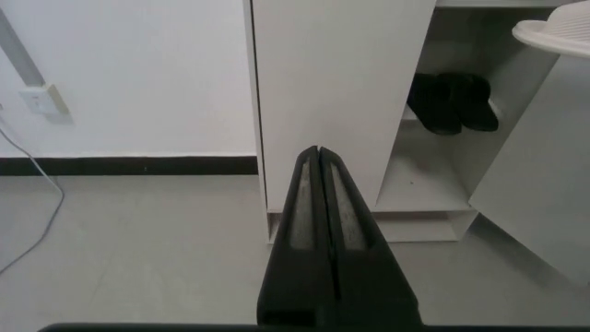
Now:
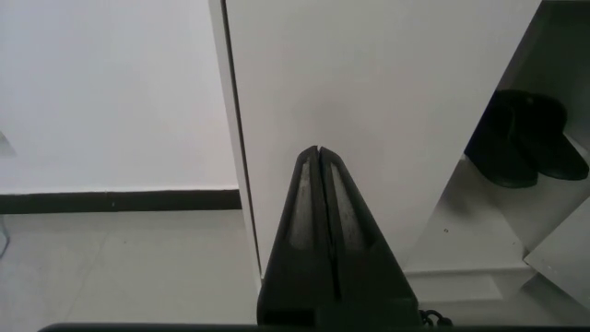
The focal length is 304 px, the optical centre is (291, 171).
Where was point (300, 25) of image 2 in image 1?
[299, 21]
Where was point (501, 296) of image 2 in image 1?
[455, 236]
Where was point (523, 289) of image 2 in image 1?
[474, 232]
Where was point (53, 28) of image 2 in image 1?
[118, 23]
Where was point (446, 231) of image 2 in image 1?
[411, 182]
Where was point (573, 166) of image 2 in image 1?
[489, 122]
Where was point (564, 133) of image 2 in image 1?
[489, 100]
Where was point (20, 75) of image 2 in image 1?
[88, 59]
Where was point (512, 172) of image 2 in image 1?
[444, 124]
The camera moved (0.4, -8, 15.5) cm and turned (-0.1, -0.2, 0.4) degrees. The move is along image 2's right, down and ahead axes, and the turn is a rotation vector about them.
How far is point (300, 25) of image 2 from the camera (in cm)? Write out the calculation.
In image 1: (299, 21)
Lens distortion: small
Without the rotation = (299, 21) rotated by (0.1, 0.2, -0.4) degrees = (299, 20)
Disparity in y = 20 - 25 = -5 px, too small to triangulate
Estimated depth ~ 20.0 cm
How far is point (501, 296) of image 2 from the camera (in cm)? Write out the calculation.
In image 1: (455, 236)
Lens distortion: small
Without the rotation = (455, 236) rotated by (0.1, 0.2, -0.4) degrees = (457, 234)
Disparity in y = 234 - 296 = -62 px
Pixels from centre = 234 - 171 = 63 px
Depth = (focal length * move down - pixels from centre * move ahead) / disparity = (304 * (-8) - 63 * 15.5) / (-62) = (-2432 - 976.5) / (-62) = -3408.5 / (-62) = 55.0 cm
